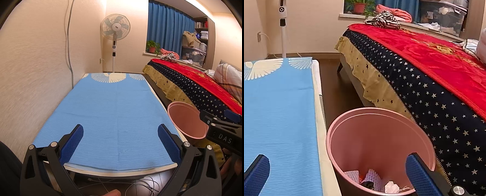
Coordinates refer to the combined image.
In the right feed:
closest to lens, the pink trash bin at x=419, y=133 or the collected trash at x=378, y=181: pink trash bin
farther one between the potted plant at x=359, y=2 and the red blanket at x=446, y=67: potted plant
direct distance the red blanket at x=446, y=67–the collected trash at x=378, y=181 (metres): 0.398
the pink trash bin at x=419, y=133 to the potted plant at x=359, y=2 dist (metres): 1.758
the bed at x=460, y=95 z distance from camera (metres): 0.320
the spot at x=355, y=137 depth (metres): 0.456
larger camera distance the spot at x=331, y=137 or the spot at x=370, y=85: spot at x=370, y=85
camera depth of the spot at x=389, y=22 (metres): 1.040
